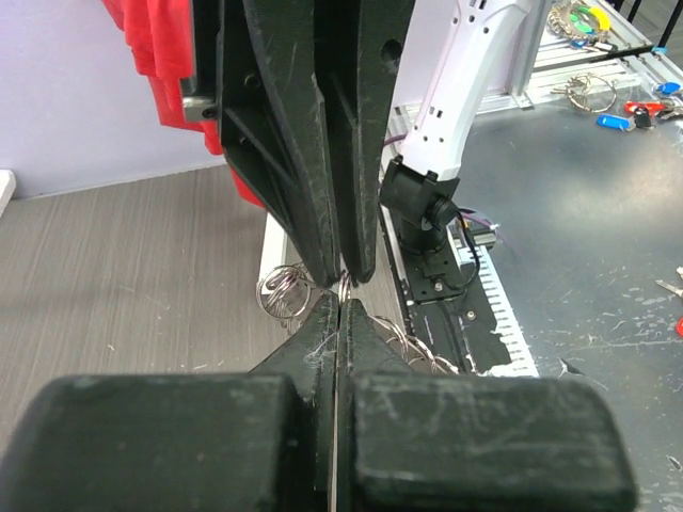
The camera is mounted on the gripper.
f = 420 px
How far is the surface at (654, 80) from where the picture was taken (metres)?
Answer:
Estimated at 0.745 m.
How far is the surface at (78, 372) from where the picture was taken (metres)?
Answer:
Estimated at 0.547 m.
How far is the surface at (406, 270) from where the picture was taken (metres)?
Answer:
Estimated at 0.574 m.
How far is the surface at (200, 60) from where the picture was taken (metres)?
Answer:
Estimated at 0.158 m.
